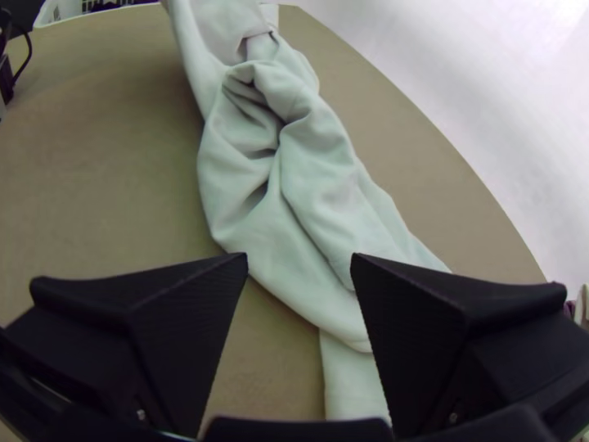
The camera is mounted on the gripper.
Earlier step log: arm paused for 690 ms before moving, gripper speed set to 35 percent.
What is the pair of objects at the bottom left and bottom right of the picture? They are the two black fingers of a gripper.
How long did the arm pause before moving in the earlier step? The arm paused for 690 ms before moving.
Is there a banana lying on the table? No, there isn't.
The surface at (x=514, y=70) or the surface at (x=352, y=33): which one is farther away from the camera? the surface at (x=352, y=33)
Find which of the surface at (x=336, y=408) and the surface at (x=454, y=305) lies farther from the camera. the surface at (x=336, y=408)
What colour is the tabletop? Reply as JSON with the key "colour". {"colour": "brown"}
farther from camera: the surface at (x=151, y=301) than the surface at (x=497, y=277)? (yes/no) no
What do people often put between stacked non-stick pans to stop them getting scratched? Paper towels or felt pads.
So how far away from us is the point near (x=301, y=214) in this picture? 20.0 cm
